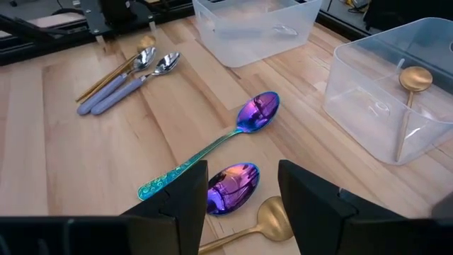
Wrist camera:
If the aim is to nudge the thin teal-handled spoon seen at (258, 110) so it ends up further from the silver spoon seen at (167, 63), should the gripper contact the thin teal-handled spoon seen at (258, 110) on its right or left side from the camera's perspective?
Answer: left
Which of the purple spoon seen at (231, 185) or the gold spoon seen at (272, 226) sits with a smaller gap to the image's upper border?
Answer: the purple spoon
Suppose the picture were reflected as in a mirror. Where would the gripper sit relative to the silver spoon seen at (167, 63), right or left?
Answer: left
